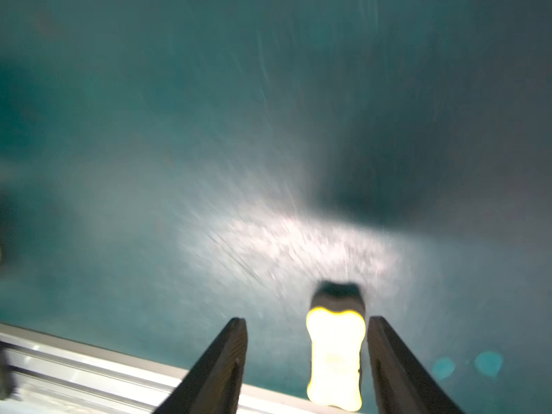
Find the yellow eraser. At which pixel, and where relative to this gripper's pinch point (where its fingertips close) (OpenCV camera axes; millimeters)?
[335, 358], offset (26, 44, 57)

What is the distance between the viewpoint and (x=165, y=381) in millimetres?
234

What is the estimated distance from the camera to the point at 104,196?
0.668 ft

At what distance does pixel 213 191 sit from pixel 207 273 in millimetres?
63

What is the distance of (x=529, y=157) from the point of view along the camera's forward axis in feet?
0.378

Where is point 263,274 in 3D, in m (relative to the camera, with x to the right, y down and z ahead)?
(-0.008, 0.048, 0.178)

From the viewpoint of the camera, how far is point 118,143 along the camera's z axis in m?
0.188

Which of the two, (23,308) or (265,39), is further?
(23,308)

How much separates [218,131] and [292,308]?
0.132m

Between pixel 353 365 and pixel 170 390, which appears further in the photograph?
pixel 170 390

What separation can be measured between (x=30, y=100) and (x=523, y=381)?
1.347 ft

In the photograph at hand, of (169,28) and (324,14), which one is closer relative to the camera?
(324,14)

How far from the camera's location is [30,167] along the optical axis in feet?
0.715

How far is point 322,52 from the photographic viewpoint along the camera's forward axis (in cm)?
13.4

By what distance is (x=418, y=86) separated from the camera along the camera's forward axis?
123mm

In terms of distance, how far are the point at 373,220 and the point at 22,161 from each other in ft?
0.952

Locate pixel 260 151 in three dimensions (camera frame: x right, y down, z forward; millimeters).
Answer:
(-9, -35, 158)

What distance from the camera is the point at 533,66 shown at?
0.106 metres
